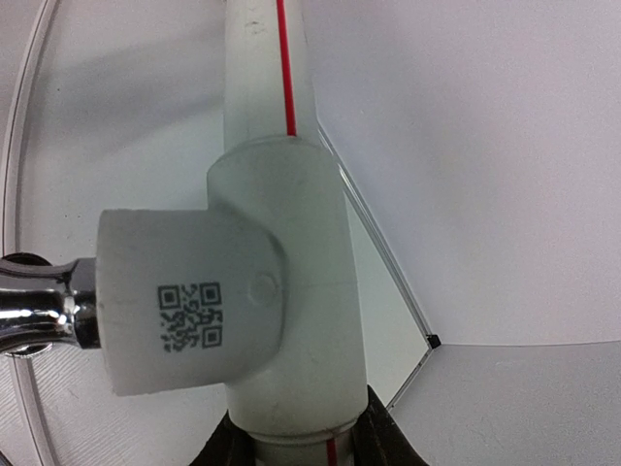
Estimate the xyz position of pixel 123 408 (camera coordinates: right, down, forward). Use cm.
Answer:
(-23.3, 22.7, 35.1)

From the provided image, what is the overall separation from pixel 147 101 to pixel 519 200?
1.936 feet

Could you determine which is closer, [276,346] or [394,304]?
[276,346]

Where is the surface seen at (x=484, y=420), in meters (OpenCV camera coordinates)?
(0.309, 0.319, 0.452)

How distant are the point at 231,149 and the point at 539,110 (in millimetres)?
462

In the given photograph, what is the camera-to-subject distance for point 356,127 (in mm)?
591

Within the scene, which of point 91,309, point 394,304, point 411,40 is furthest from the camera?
point 394,304

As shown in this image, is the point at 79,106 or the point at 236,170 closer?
the point at 236,170

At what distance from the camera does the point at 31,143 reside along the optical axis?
1.117 ft

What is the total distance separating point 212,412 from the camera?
41.4cm

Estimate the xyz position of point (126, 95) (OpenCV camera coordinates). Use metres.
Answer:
(-0.267, -0.209, 0.428)

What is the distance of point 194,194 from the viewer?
465mm

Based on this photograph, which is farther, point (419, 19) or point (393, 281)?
point (393, 281)

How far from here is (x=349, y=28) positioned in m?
0.49

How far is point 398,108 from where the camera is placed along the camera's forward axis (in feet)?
1.68

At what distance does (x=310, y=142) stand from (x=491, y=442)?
569 millimetres

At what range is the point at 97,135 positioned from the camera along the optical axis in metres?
0.40

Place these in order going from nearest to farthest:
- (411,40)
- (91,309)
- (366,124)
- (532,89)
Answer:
1. (91,309)
2. (532,89)
3. (411,40)
4. (366,124)

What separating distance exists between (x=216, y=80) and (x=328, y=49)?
0.20 metres

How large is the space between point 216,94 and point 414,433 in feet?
2.26

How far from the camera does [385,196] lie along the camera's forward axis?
2.061ft

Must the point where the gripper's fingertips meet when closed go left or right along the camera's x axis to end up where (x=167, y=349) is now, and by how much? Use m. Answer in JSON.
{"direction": "left", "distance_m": 0.025}

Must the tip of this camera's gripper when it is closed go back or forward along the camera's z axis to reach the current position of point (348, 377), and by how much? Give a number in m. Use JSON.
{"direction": "back", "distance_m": 0.027}

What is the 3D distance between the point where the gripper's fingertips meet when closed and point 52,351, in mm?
399

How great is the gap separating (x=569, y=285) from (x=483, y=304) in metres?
0.18

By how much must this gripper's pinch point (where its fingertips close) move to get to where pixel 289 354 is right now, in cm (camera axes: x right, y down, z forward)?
(-0.5, -2.7, -3.1)

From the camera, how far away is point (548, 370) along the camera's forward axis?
0.46 m
